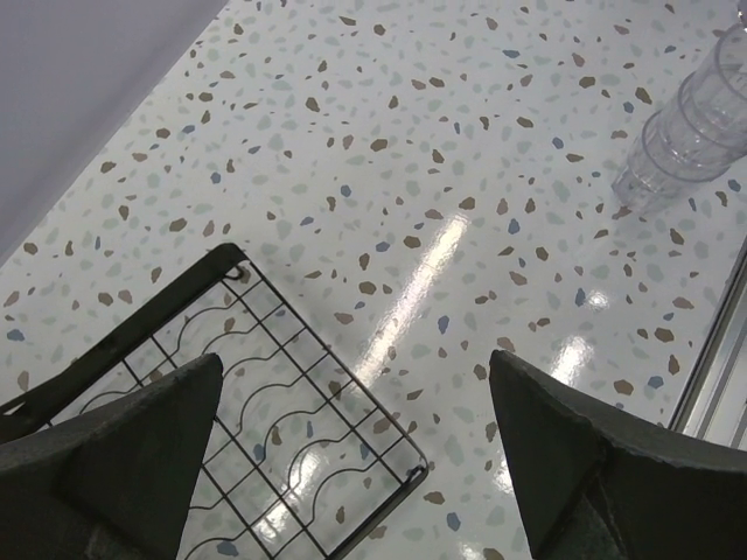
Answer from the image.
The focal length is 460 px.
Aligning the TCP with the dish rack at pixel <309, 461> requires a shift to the left.
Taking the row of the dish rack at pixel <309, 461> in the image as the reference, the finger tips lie above it.
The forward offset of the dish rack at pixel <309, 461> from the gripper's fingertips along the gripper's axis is 0.08 metres.
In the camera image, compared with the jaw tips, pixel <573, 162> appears higher.
